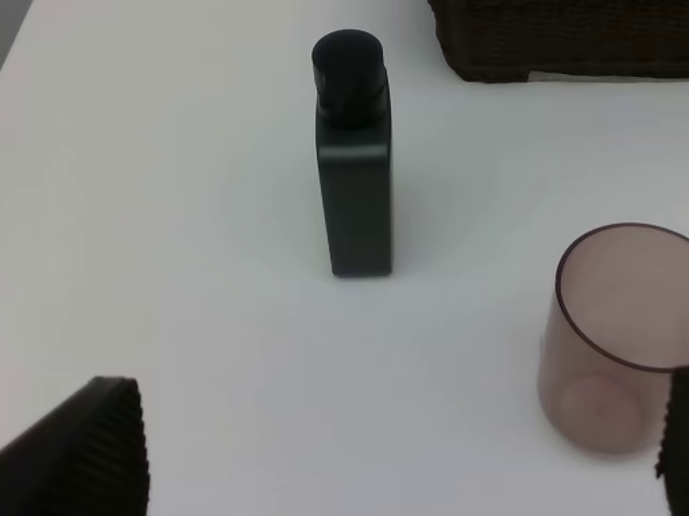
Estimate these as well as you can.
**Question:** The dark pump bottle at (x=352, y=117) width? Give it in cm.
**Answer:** 3.1

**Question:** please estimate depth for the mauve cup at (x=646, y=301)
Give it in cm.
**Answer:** 35.0

